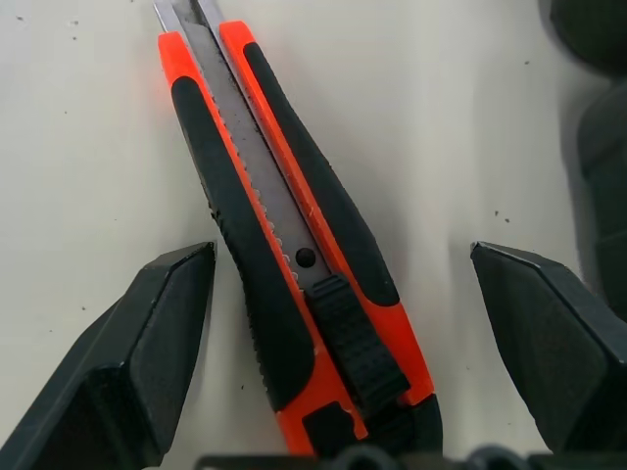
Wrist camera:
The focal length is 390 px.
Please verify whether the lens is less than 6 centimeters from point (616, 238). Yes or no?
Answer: no
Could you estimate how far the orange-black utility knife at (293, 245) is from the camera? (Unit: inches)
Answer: 3.7 inches
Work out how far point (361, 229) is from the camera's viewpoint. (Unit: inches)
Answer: 3.7 inches
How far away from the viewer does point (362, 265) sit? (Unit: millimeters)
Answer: 91 millimeters
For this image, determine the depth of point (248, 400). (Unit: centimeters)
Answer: 9.1 centimeters
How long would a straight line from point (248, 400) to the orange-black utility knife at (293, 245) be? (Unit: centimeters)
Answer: 3.8 centimeters
